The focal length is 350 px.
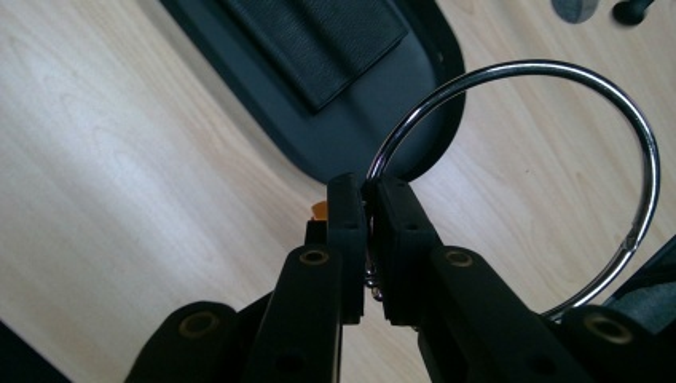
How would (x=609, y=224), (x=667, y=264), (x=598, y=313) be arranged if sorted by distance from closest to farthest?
(x=598, y=313) < (x=609, y=224) < (x=667, y=264)

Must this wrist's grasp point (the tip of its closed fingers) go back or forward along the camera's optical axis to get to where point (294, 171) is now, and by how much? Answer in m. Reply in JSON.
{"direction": "forward", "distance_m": 0.160}

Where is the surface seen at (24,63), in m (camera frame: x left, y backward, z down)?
(0.212, -0.234, -0.087)

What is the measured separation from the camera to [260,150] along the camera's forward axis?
266 millimetres

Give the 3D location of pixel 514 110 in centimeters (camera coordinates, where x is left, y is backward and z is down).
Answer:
(-15.4, -30.0, -7.0)

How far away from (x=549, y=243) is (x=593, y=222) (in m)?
0.051

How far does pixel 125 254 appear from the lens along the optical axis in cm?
25.6

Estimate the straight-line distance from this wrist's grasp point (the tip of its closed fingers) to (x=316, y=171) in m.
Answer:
0.166

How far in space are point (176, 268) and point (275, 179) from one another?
0.332 feet

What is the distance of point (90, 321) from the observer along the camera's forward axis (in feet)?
0.840

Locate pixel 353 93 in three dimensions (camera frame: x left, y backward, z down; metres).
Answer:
(-0.012, -0.272, -0.077)

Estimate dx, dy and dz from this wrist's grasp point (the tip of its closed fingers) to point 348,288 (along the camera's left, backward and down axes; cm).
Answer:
(0.6, 3.0, 1.6)

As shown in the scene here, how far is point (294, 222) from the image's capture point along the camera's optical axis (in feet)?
0.904

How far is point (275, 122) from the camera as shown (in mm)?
265

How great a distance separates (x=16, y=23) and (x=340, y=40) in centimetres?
21.8

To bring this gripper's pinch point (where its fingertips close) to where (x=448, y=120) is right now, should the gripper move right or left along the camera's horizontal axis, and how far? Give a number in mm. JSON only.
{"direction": "right", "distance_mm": 78}

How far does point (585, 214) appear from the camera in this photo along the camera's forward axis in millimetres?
323

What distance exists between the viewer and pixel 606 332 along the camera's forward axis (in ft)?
0.178

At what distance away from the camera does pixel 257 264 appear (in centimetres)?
27.4

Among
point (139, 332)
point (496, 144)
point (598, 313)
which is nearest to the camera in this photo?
point (598, 313)

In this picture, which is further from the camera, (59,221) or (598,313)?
(59,221)

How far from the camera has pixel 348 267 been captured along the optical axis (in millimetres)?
82

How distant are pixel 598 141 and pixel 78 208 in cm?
43.8

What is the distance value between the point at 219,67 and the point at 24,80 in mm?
129

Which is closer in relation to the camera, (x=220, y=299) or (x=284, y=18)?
(x=284, y=18)

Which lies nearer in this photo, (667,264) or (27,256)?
(27,256)

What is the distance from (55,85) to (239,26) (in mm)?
134
